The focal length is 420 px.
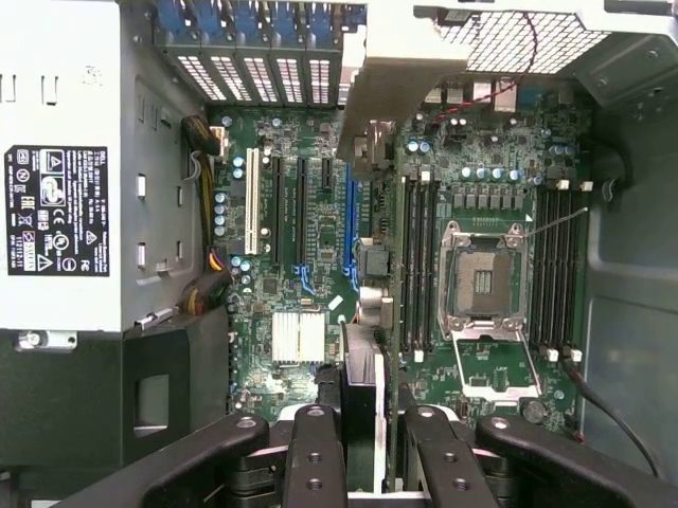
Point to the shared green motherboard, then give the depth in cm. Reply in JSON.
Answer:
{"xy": [266, 302], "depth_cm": 35.5}

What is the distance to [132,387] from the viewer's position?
216 mm

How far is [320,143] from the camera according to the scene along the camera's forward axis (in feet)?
1.149

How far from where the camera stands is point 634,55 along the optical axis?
25.3cm

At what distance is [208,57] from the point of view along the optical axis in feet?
0.832

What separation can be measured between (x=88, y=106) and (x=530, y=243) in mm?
334

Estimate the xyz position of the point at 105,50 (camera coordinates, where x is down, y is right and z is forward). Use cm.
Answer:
(-10.3, -11.4, 20.3)

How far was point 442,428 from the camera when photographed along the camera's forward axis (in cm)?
10.4

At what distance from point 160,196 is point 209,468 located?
206 millimetres

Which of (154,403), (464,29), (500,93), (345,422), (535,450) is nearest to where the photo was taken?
(535,450)

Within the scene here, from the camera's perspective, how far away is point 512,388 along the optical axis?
0.318 meters

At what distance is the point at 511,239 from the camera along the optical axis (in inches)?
13.99

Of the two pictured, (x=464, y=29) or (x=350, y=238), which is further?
(x=350, y=238)

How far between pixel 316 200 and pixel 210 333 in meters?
0.140

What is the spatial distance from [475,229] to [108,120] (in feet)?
0.919

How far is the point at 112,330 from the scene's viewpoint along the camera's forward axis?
0.209 m

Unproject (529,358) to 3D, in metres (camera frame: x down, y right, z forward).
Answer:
(0.079, 0.153, 0.331)

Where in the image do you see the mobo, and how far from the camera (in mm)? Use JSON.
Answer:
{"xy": [319, 284], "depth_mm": 355}

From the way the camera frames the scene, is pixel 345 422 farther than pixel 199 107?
No
